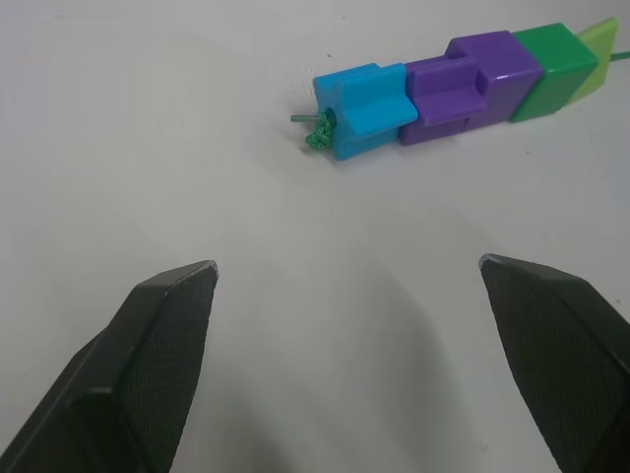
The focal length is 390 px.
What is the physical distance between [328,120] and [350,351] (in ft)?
0.288

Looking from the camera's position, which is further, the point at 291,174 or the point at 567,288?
the point at 291,174

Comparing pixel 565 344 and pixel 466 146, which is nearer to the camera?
pixel 565 344

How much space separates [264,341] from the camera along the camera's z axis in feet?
0.398

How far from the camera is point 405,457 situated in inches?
4.30

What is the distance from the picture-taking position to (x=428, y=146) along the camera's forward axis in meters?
0.170

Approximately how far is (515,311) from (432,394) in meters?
0.044

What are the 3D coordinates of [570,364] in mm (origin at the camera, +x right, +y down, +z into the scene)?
(46, 23, 69)

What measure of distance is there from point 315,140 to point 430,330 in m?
0.085

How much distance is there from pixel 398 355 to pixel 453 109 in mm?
100

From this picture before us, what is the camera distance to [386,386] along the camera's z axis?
0.389 ft

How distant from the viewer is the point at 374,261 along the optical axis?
138 mm

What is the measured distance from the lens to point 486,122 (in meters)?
0.178

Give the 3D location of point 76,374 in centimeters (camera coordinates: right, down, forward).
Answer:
(-3.7, 2.1, 5.9)

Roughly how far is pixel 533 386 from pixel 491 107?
0.129 meters

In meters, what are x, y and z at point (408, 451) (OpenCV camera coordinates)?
(0.026, 0.062, 0.110)

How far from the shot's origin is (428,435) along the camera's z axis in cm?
11.2

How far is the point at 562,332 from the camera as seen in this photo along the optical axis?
6.9 cm

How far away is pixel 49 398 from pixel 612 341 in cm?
8.8

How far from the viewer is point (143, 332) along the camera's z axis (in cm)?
6.3

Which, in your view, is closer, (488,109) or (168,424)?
(168,424)
